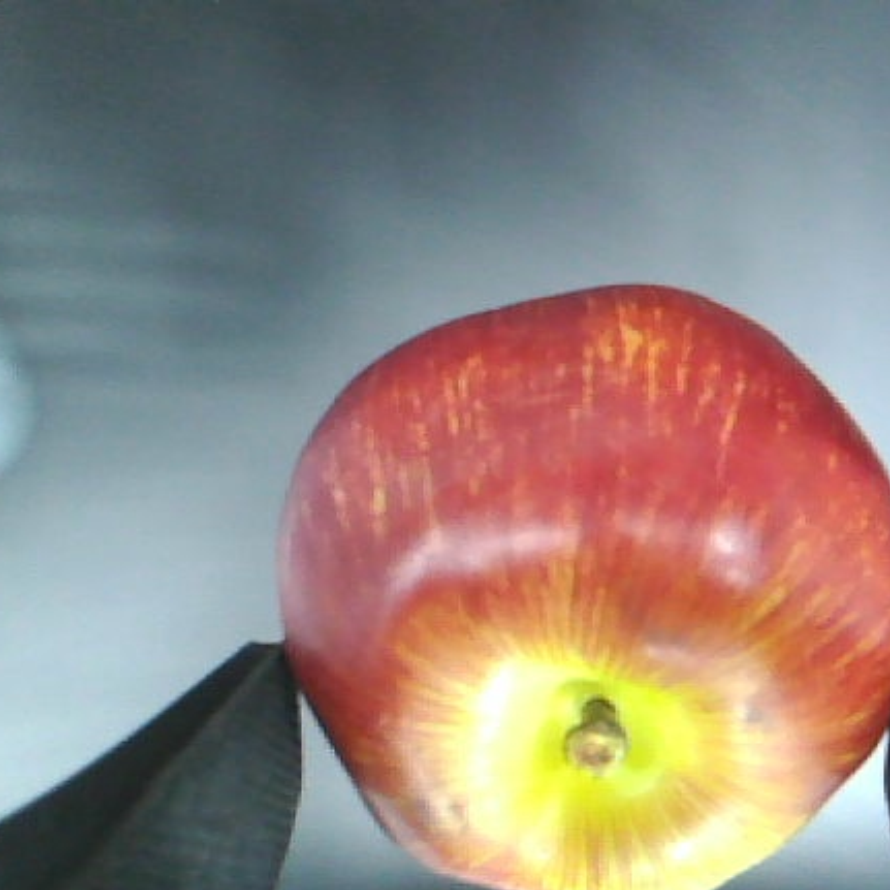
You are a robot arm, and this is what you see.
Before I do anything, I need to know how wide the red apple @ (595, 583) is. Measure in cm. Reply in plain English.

The real-world width of the red apple @ (595, 583) is close to 6.7 centimeters.

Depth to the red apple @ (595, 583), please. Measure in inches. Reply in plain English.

The distance from the camera to the red apple @ (595, 583) is 3.9 inches.

